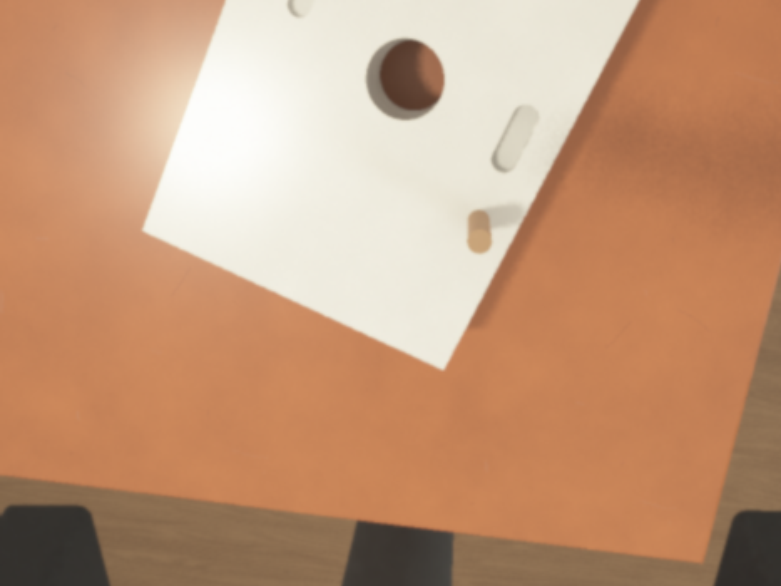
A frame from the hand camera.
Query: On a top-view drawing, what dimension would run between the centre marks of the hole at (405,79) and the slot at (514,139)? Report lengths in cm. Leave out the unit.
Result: 4.5
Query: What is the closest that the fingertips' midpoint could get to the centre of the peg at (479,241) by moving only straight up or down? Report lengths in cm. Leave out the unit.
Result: 1.1
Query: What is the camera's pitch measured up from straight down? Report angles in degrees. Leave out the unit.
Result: 19
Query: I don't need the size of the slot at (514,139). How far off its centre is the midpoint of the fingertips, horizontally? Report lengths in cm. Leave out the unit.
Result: 3.6
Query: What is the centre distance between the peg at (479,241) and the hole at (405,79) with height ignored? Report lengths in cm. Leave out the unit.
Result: 5.9
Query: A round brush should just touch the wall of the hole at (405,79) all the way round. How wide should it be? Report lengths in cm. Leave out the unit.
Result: 2.9
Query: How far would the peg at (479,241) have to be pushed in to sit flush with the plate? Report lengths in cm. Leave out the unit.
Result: 3.4
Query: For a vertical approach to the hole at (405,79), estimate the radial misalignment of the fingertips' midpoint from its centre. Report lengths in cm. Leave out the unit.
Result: 5.2
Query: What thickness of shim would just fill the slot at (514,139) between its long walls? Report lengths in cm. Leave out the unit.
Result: 1.0
